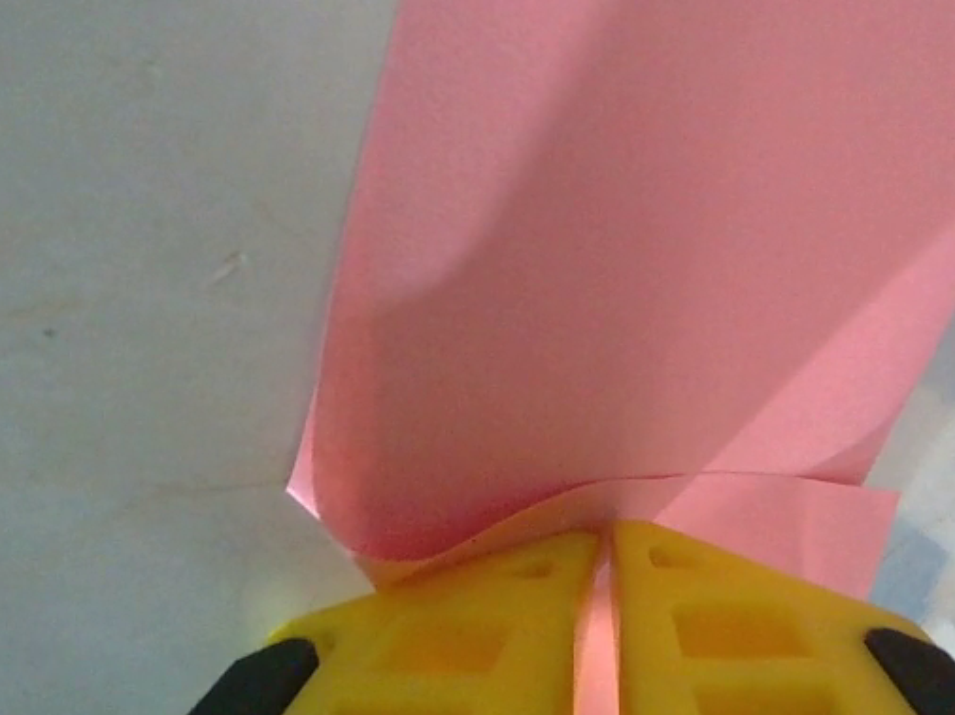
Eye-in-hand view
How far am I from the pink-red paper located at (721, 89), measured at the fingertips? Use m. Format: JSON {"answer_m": 0.059}
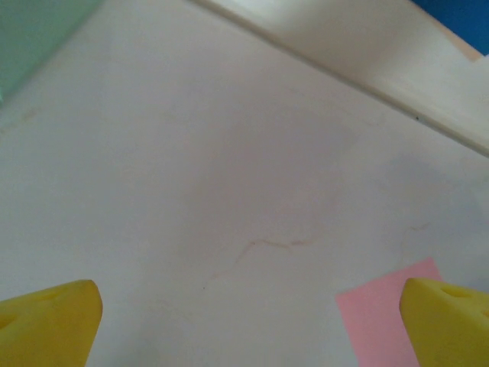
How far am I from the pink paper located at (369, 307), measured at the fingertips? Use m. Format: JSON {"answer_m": 0.271}
